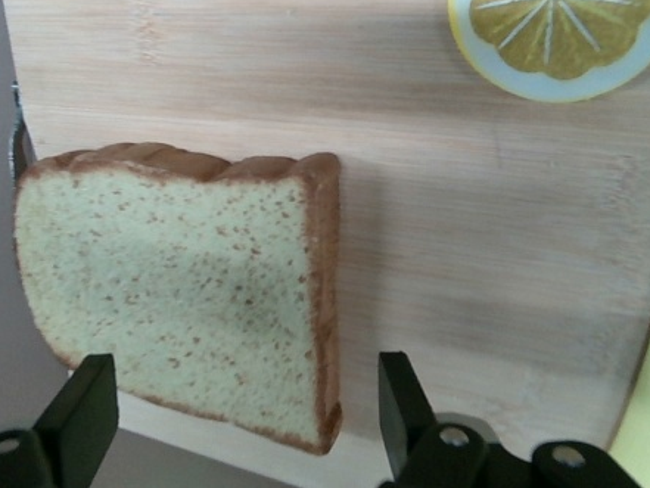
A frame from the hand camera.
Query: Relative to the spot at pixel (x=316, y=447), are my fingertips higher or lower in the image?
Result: higher
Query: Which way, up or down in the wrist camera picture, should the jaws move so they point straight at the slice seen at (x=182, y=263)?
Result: up
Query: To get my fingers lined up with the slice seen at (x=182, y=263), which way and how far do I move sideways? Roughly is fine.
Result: 1 inch to the left
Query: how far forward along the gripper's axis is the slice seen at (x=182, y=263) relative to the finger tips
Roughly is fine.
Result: approximately 2 inches
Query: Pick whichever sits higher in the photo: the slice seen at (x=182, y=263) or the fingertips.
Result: the slice seen at (x=182, y=263)
